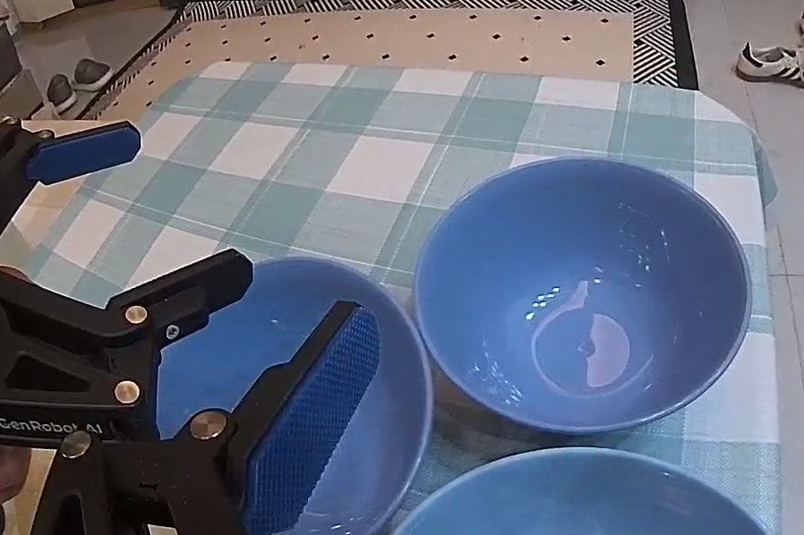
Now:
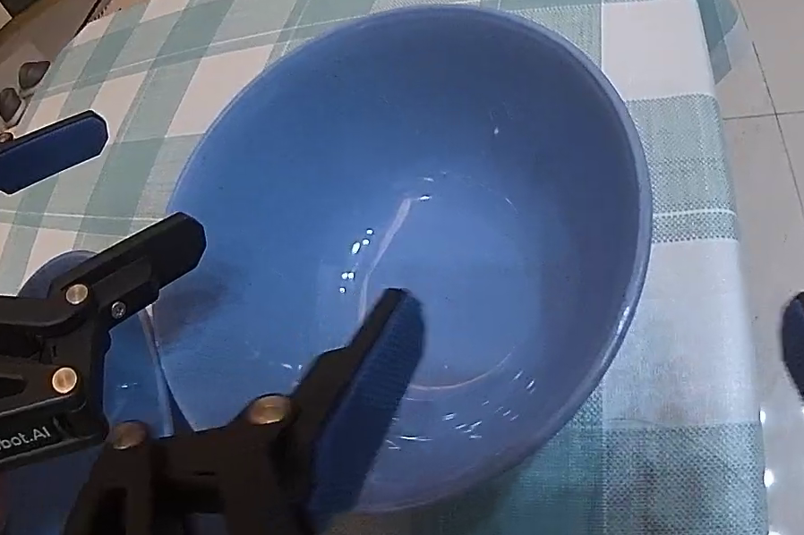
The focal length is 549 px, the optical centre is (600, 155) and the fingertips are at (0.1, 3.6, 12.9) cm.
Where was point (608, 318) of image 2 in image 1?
[711, 367]
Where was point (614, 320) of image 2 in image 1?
[715, 369]
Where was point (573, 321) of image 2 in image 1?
[675, 367]
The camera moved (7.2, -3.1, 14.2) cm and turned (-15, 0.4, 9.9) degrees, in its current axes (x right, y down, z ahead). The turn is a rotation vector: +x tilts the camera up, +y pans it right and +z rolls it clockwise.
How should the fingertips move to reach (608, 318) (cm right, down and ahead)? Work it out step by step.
Same point in image 1: (711, 367)
Lens distortion: too large to triangulate
Estimated depth: about 14.9 cm
Right of the camera: about 0.2 cm
Down from the camera: about 4.6 cm
From the fingertips = (right, down, depth) - fingertips = (0.2, 4.6, 14.9) - (0.1, 3.6, 12.9) = (0.1, 1.0, 2.0) cm
Between the fingers? no
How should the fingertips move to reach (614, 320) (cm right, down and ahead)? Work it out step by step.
Same point in image 1: (715, 369)
Lens distortion: too large to triangulate
Estimated depth: about 14.2 cm
Right of the camera = (x - centre x) * depth / focal length = (614 - 600) * 14.2 / 549 = 0.4 cm
Down from the camera = (y - centre y) * depth / focal length = (320 - 155) * 14.2 / 549 = 4.3 cm
From the fingertips = (right, down, depth) - fingertips = (0.4, 4.3, 14.2) - (0.1, 3.6, 12.9) = (0.3, 0.7, 1.3) cm
Between the fingers? maybe
